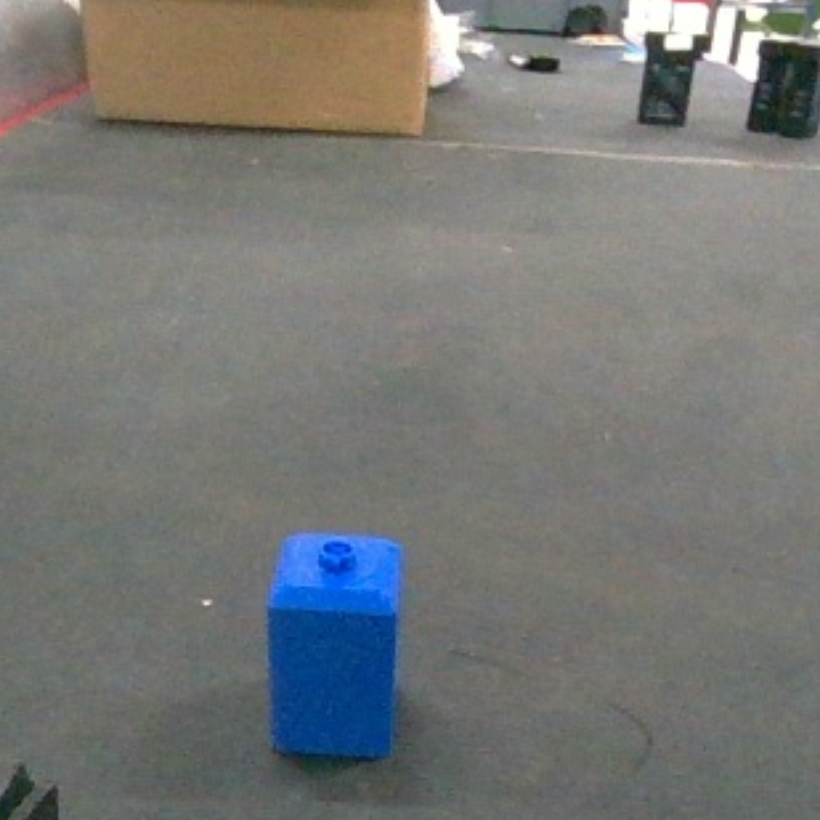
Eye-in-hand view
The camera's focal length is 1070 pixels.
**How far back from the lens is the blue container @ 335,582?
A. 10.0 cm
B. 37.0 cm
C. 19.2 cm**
B

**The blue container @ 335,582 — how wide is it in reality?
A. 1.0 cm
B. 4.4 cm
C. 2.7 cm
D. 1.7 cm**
B

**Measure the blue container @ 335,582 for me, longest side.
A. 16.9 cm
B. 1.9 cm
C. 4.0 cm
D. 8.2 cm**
D

